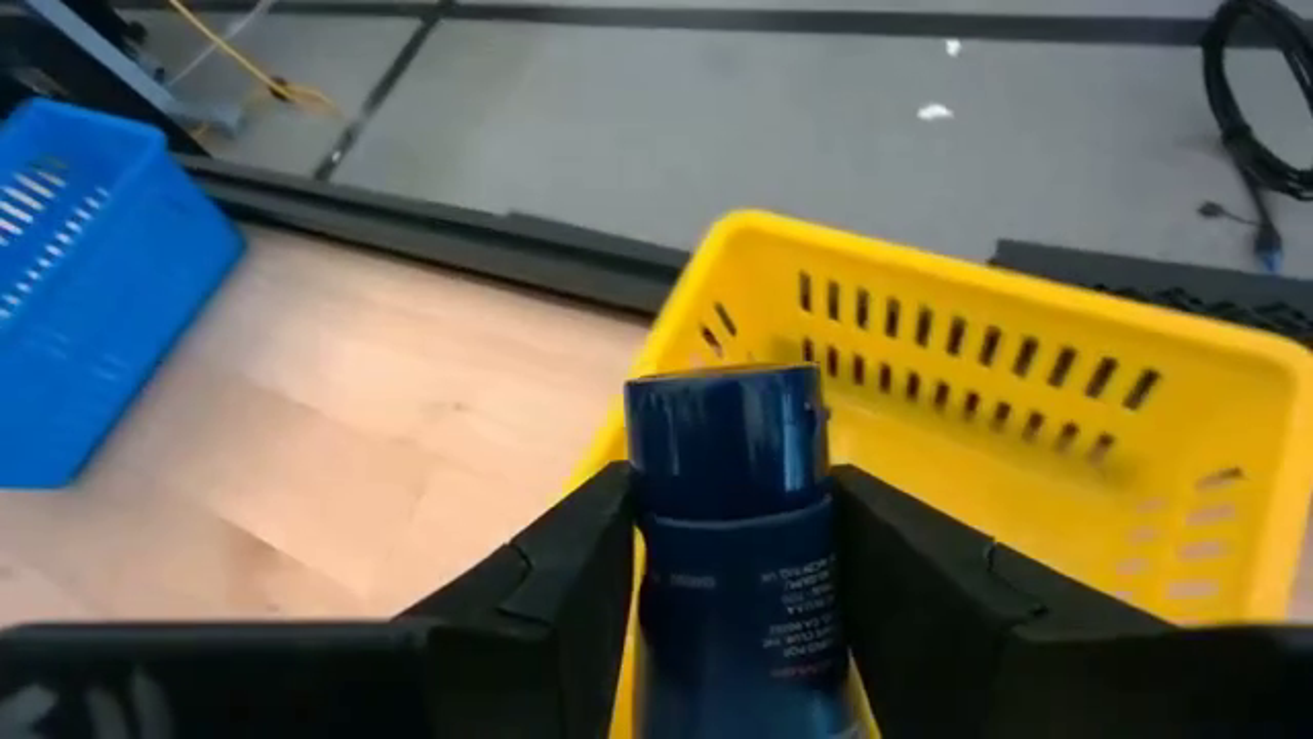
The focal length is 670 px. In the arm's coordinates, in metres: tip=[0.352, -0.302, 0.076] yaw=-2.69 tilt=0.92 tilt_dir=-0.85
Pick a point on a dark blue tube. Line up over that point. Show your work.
Dark blue tube: pixel (723, 444)
Going straight down, the gripper lands at: (725, 491)
Error right in the picture: about 0.006 m
Error up in the picture: about -0.003 m
Picture right, in the arm's axes = (cos(yaw), sin(yaw)) = (cos(-2.69), sin(-2.69)) = (-0.900, -0.436)
Picture up, in the arm's axes = (-sin(yaw), cos(yaw)) = (0.436, -0.900)
Move = error right * picture right + error up * picture up = 0.006 * (-0.900, -0.436) + (-0.003) * (0.436, -0.900) = (-0.007, 0.000) m
Target = tip + move = (0.352, -0.302) + (-0.007, 0.000) = (0.345, -0.302) m
Distance to move = sqrt((-0.007)^2 + 0.000^2) = 0.007 m
Lined up to begin with (within 0.02 m)? 0.007 < 0.02, so yes
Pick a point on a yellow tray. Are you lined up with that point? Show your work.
Yellow tray: pixel (965, 391)
Going straight down, the gripper lands at: (725, 491)
Error right in the picture: about 0.046 m
Error up in the picture: about 0.035 m
Picture right, in the arm's axes = (cos(yaw), sin(yaw)) = (cos(-2.69), sin(-2.69)) = (-0.900, -0.436)
Picture up, in the arm's axes = (-sin(yaw), cos(yaw)) = (0.436, -0.900)
Move = error right * picture right + error up * picture up = 0.046 * (-0.900, -0.436) + 0.035 * (0.436, -0.900) = (-0.026, -0.052) m
Target = tip + move = (0.352, -0.302) + (-0.026, -0.052) = (0.326, -0.354) m
Distance to move = sqrt((-0.026)^2 + (-0.052)^2) = 0.058 m
Lined up (within 0.02 m)? 0.058 >= 0.02, so no
